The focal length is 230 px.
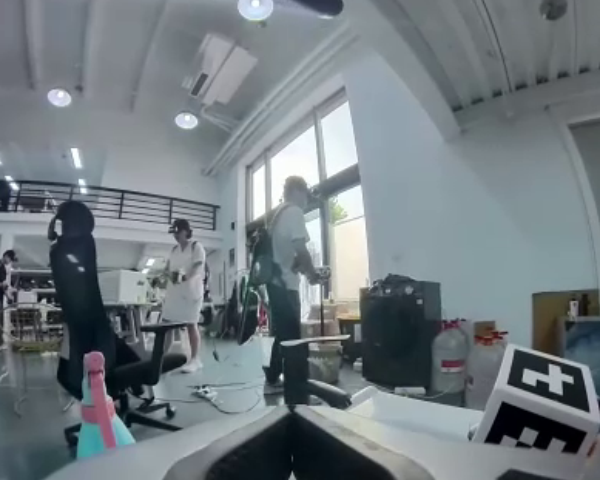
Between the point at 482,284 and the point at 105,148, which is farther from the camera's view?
the point at 105,148

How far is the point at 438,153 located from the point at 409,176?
0.430 metres

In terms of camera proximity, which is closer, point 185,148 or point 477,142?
point 477,142

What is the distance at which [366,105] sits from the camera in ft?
10.616

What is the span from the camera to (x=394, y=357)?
1.977m

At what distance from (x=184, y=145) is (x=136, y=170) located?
49.14 inches

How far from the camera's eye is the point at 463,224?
2.241 meters

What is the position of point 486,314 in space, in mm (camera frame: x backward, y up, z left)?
(-1918, -645, -1872)

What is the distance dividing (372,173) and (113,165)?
5.057 metres

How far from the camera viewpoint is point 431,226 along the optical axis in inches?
96.95

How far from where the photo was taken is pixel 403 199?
8.900ft

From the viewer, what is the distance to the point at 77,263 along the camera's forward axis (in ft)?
2.460

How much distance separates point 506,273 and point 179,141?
20.918 ft

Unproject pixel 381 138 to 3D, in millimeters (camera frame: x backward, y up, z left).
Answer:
(-3007, 1357, -1053)

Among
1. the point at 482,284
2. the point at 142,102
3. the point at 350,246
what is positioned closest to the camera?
the point at 482,284

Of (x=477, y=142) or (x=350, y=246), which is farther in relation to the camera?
(x=350, y=246)

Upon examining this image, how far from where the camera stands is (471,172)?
7.442 feet

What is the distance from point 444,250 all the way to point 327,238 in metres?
1.780

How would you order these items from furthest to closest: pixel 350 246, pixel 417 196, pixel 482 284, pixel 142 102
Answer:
pixel 142 102
pixel 350 246
pixel 417 196
pixel 482 284

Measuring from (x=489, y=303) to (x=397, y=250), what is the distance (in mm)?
1146

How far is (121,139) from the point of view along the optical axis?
437.0 cm

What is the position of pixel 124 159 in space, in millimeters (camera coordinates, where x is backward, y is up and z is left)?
(-4406, 1902, 3715)

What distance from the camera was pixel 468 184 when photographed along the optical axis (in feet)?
7.457
